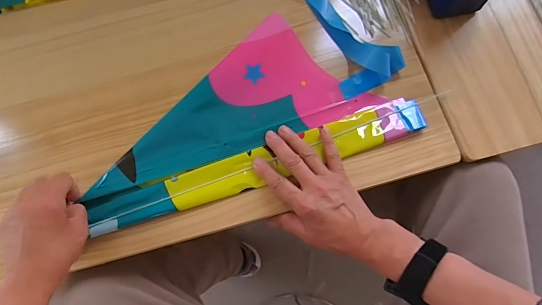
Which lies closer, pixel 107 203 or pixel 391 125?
pixel 107 203

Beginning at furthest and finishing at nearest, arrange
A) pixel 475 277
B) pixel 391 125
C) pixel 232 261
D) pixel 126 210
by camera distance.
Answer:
pixel 232 261 > pixel 391 125 > pixel 126 210 > pixel 475 277

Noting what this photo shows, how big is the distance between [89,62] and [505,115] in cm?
56.9

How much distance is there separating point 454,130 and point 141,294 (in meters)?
0.46

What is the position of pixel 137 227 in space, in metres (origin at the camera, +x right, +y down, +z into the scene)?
(-0.164, 0.092, 0.409)

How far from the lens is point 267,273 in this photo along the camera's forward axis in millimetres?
908

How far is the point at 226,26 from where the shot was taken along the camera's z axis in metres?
0.49

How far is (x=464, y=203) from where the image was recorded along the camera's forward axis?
446 millimetres

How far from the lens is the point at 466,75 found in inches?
19.37

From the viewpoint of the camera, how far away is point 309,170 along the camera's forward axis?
418 mm

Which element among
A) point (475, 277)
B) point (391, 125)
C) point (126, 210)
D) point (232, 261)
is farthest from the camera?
point (232, 261)

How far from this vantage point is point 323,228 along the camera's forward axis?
395mm

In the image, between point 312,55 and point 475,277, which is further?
point 312,55

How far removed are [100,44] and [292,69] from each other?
274 millimetres

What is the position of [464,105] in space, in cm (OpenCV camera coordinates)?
(25.6, -6.2, 48.0)

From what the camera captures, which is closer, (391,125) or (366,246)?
(366,246)

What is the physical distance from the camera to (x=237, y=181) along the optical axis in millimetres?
434

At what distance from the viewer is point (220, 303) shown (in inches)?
34.41

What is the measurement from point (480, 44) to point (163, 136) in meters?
0.46

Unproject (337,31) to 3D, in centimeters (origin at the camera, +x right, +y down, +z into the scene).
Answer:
(9.3, -17.1, 49.8)

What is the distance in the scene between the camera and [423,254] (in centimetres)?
35.1

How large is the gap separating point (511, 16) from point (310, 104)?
0.33 m

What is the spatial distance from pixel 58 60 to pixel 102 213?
22.8 cm
